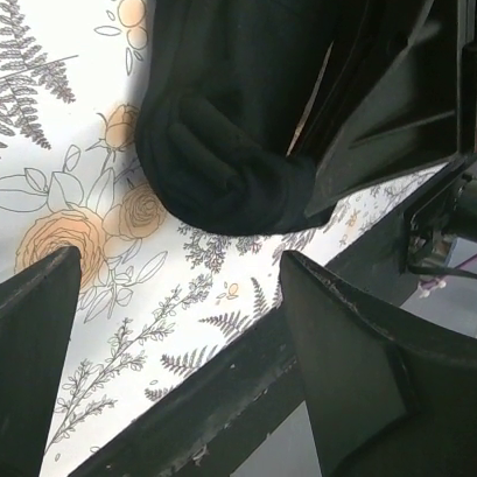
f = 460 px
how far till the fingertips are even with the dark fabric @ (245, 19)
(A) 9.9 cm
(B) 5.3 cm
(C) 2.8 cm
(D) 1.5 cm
(A)

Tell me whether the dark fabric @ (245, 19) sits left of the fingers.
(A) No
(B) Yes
(A)

